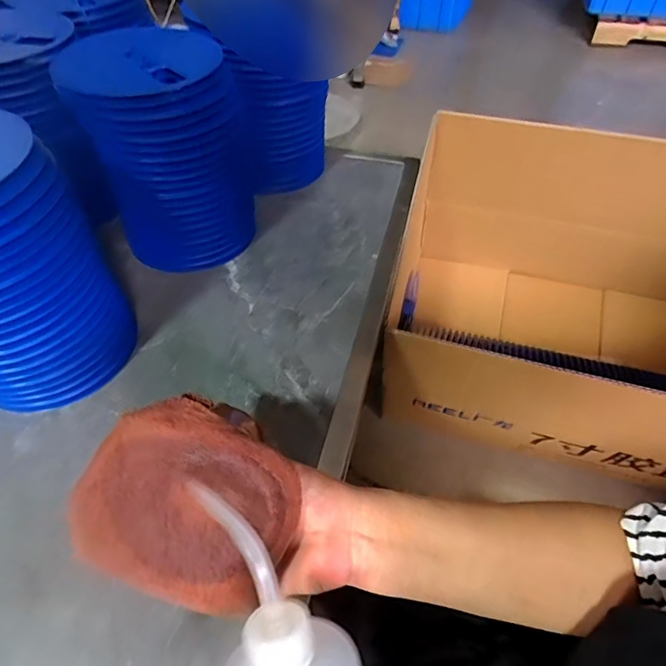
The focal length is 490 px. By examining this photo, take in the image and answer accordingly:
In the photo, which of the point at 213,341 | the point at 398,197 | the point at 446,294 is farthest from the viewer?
the point at 446,294

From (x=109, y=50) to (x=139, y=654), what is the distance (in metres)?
0.58

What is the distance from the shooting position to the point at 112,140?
520 mm

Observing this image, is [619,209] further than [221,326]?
Yes

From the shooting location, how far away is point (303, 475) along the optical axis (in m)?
0.32

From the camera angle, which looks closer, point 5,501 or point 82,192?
point 5,501

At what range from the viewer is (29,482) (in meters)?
0.45

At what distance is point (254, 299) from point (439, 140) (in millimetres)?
513

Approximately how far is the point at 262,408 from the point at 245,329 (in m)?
0.11

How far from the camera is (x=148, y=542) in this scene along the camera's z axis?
26.8 centimetres

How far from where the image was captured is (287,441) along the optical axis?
50.1cm

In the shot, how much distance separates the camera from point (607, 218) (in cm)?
93.4

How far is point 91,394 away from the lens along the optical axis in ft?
1.77

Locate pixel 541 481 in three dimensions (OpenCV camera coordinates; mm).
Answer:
(392, 280, 929)

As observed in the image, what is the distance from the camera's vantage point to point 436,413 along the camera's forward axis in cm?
87.6

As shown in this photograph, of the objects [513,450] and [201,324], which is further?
[513,450]

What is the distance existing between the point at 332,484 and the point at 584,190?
0.81 m

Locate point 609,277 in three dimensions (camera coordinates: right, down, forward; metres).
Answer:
(0.604, -0.121, 1.076)

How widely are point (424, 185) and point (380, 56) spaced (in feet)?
5.41

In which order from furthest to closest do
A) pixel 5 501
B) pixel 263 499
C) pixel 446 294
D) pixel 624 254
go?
pixel 446 294 → pixel 624 254 → pixel 5 501 → pixel 263 499

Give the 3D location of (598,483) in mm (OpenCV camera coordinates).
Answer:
(492, 280, 915)

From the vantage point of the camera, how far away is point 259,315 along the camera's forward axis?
60.1 centimetres

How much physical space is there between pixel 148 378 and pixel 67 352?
0.09m
